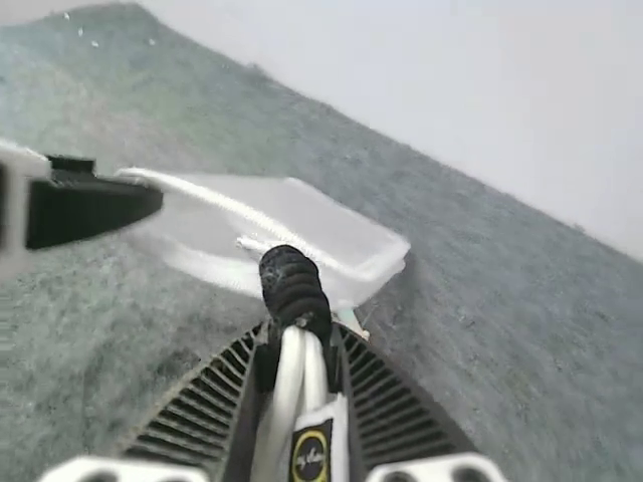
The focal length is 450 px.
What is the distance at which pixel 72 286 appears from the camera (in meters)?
0.31

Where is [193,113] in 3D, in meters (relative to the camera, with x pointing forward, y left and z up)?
(0.476, 0.145, 0.134)

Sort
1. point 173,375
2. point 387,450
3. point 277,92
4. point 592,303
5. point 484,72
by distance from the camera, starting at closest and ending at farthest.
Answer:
point 387,450
point 173,375
point 592,303
point 484,72
point 277,92

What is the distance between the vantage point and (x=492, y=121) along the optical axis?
43.8 cm

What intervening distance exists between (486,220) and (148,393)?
0.32 meters

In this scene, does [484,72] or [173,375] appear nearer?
[173,375]

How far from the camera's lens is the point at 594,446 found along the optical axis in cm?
28.7

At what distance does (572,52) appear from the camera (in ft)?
1.23

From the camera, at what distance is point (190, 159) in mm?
424

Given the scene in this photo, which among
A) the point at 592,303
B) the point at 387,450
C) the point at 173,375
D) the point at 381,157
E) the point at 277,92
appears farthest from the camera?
the point at 277,92

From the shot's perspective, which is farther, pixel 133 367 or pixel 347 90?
pixel 347 90

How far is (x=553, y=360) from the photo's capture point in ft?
1.08

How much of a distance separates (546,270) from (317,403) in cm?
34.0

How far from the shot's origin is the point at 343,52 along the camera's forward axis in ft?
1.61

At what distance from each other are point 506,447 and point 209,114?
1.327 feet

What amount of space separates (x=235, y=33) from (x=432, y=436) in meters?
0.57

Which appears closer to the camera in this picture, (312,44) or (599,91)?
(599,91)

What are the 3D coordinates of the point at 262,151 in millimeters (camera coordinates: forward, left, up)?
(449, 68, 90)

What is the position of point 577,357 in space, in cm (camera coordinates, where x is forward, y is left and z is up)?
(33.4, -18.0, -8.6)

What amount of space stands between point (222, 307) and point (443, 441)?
0.829ft

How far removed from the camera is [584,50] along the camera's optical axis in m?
0.37

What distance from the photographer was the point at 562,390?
312 millimetres

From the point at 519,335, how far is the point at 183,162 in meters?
0.32
